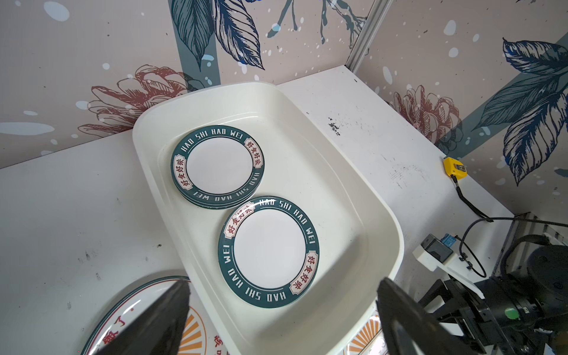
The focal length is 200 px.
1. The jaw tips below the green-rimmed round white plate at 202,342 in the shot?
no
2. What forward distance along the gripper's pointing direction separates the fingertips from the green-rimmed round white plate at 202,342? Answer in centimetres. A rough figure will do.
9
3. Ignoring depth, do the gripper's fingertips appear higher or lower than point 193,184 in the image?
lower
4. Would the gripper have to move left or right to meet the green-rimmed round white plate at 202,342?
left
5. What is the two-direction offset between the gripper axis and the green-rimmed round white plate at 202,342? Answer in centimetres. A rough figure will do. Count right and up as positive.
[-11, -24]
